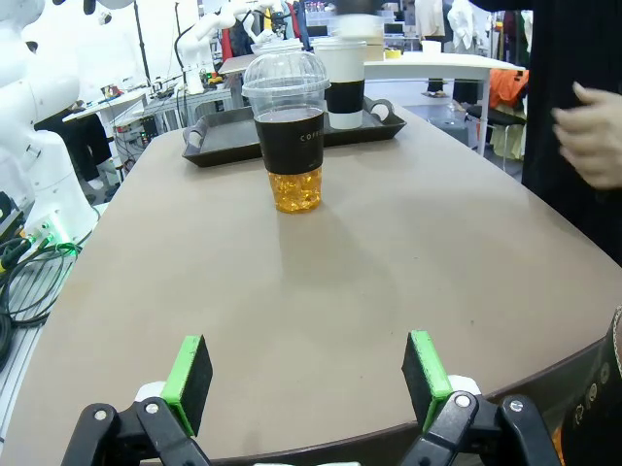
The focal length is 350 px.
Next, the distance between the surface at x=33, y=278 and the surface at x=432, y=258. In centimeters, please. 76.8 centimeters or so.
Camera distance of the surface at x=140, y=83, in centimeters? 220.5 centimeters from the camera.
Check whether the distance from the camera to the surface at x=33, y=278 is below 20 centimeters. no
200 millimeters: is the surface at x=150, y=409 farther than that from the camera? no
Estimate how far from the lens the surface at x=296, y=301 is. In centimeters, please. It's roughly 28.8 centimeters from the lens.
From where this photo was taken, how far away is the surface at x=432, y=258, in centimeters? 31.6 centimeters from the camera.
